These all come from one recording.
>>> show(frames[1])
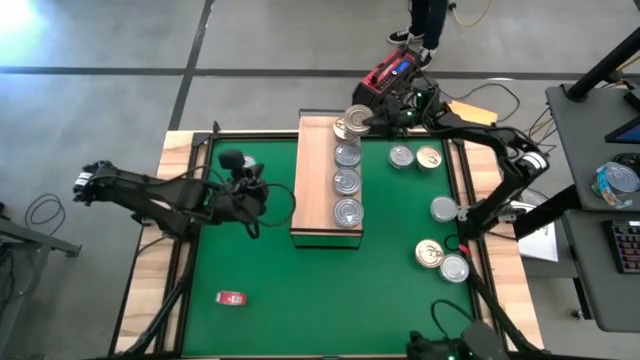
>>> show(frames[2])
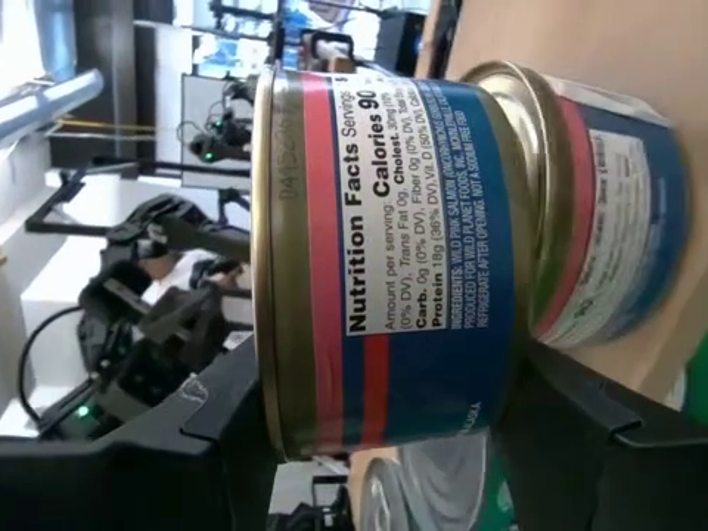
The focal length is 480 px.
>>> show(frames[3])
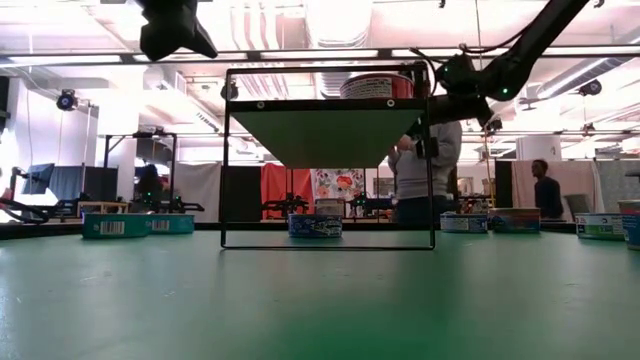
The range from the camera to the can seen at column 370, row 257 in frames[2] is 7.3 cm.
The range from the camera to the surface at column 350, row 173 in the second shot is 7.5 cm.
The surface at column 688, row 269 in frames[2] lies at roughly 11.7 cm from the camera.
